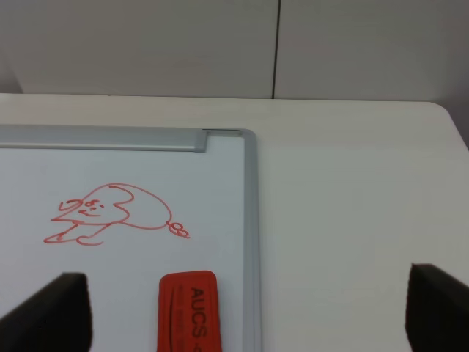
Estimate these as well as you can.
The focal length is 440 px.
- wrist image vertical delta from the gripper axis to the eraser at column 187, row 300: down by 0.190 m
- the eraser at column 187, row 300 depth value: 0.415 m
- the eraser at column 187, row 300 L/R of the fingertips: left
